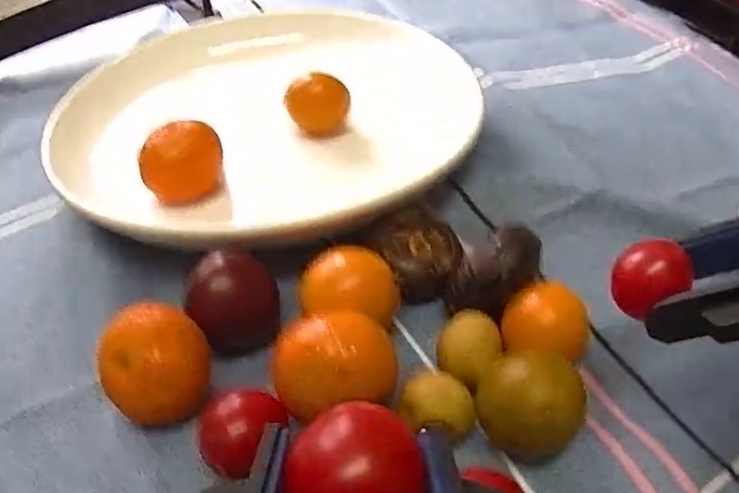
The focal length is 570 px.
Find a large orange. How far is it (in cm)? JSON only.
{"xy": [152, 347], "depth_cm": 19.0}
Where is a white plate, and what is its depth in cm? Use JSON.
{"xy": [219, 72], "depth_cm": 37.8}
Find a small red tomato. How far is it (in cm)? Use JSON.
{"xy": [351, 472], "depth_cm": 10.0}
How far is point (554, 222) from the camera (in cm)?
27.3
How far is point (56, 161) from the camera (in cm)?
27.6
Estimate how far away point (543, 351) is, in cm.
18.6
